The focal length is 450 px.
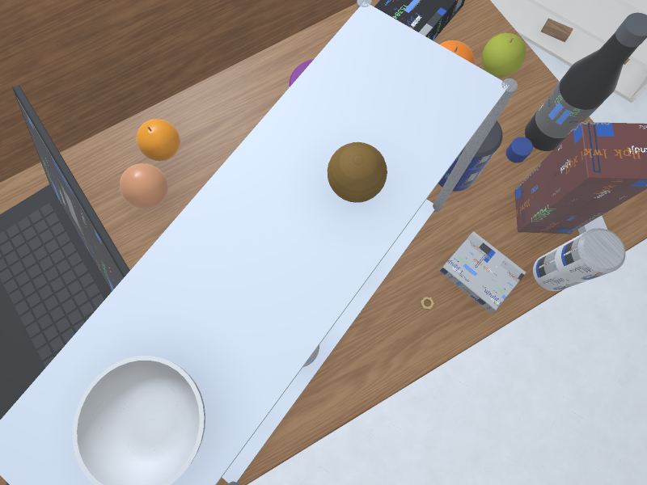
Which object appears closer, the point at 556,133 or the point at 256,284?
the point at 256,284

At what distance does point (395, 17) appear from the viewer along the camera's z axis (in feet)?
2.34

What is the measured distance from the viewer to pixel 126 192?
2.085 ft

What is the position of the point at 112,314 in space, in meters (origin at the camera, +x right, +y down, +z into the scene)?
(-0.160, 0.055, 0.340)

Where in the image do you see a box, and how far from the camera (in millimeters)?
[583,178], 480 millimeters

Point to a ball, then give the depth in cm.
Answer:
(143, 186), 63.2 cm

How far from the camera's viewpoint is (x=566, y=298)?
5.050ft

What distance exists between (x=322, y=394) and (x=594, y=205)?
0.42m

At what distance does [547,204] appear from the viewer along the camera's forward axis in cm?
56.2

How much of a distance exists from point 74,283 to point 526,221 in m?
0.65

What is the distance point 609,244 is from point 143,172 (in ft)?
1.97

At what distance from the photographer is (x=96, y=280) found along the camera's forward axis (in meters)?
0.65

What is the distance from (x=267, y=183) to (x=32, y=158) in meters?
0.90

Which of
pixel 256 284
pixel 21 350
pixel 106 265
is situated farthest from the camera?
pixel 21 350

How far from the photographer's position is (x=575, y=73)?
0.56 metres

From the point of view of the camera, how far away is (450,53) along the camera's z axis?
391 millimetres

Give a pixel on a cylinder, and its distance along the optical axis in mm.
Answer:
(519, 149), 666 mm

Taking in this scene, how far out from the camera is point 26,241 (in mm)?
669

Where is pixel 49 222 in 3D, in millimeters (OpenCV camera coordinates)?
(-410, -30, 675)

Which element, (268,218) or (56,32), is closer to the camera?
(268,218)
